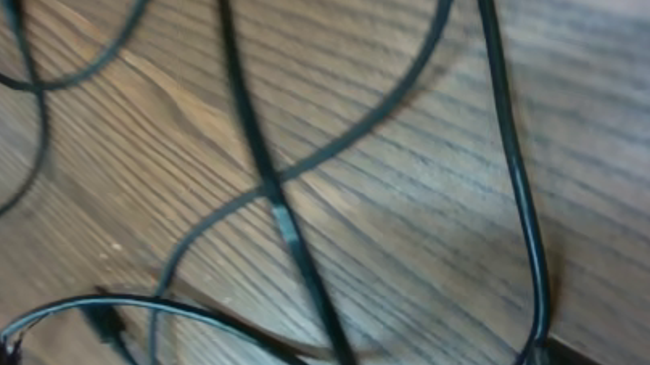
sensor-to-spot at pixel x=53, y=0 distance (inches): 10
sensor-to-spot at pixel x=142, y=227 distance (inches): 9
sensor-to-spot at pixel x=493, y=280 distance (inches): 7
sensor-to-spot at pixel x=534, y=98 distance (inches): 7
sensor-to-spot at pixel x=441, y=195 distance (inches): 7
